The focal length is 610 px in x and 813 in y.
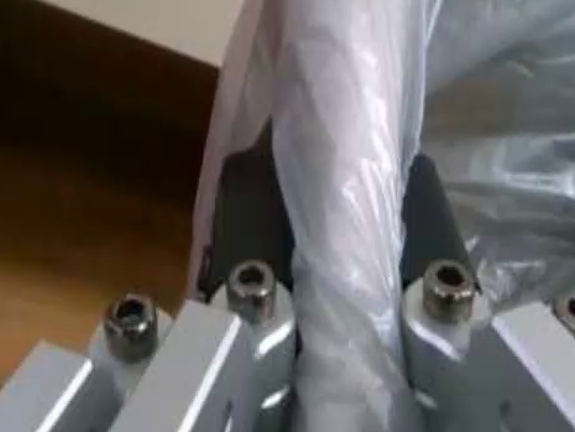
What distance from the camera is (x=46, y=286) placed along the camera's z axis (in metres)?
0.46

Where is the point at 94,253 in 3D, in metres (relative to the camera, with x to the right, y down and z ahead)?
(-0.160, 0.022, 0.497)

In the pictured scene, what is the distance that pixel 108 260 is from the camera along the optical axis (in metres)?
0.50

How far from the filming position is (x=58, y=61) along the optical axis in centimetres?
59.8

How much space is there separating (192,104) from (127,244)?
0.549ft

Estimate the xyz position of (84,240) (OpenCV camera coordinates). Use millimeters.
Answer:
(-170, 15, 501)

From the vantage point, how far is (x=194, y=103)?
642mm

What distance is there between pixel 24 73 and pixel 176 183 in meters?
0.18

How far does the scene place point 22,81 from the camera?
1.947 ft

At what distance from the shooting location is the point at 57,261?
0.48 m

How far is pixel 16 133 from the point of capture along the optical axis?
1.790 ft

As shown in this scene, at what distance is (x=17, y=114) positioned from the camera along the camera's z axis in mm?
560

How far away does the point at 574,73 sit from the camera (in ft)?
0.66

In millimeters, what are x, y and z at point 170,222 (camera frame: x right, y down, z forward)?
(-109, 3, 558)
